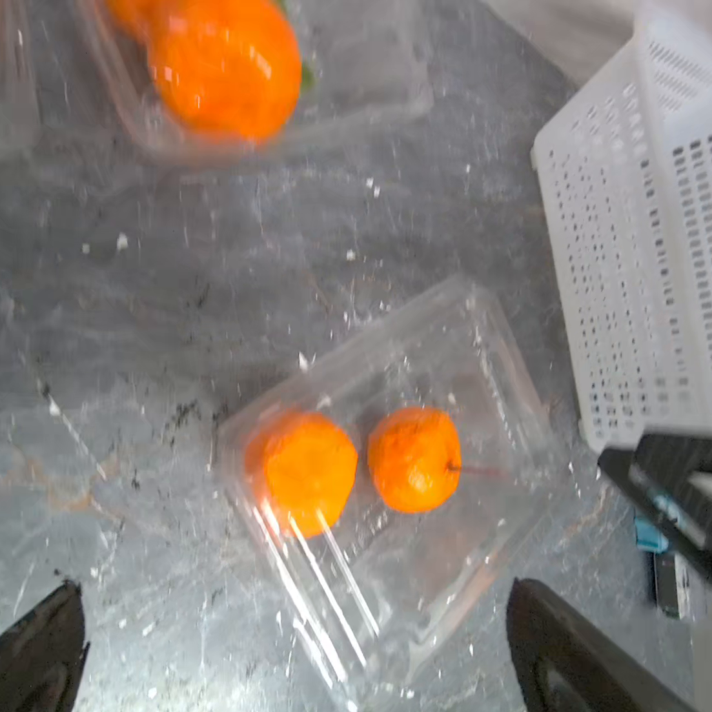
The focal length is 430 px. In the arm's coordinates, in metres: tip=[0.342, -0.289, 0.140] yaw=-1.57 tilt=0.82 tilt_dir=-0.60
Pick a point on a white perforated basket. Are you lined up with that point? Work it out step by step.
White perforated basket: pixel (652, 165)
Where the gripper would land if lowered straight down: (157, 531)
Offset right in the picture ≈ 0.295 m
Offset up in the picture ≈ 0.217 m
Picture right, in the arm's axes = (cos(yaw), sin(yaw)) = (cos(-1.57), sin(-1.57)) = (0.001, -1.000)
Picture up, in the arm's axes = (-sin(yaw), cos(yaw)) = (1.000, 0.001)
Move = offset right · picture right + offset up · picture up = 0.295 · (0.001, -1.000) + 0.217 · (1.000, 0.001) = (0.217, -0.295) m
Target = tip + move = (0.342, -0.289) + (0.217, -0.295) = (0.559, -0.584) m
Length of the move = √(0.217² + (-0.295)²) = 0.366 m
Lined up (within 0.02 m)? 0.366 ≥ 0.02, so no
